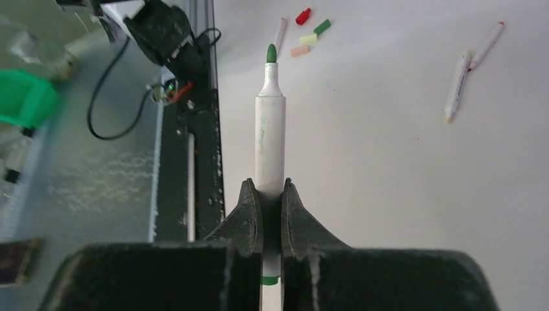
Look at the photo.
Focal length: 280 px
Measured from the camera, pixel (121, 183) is 0.497 metres away.
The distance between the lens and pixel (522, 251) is 0.270 metres.
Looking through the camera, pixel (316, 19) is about 0.506 metres away.
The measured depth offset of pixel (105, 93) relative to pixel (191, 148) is 0.164 metres.
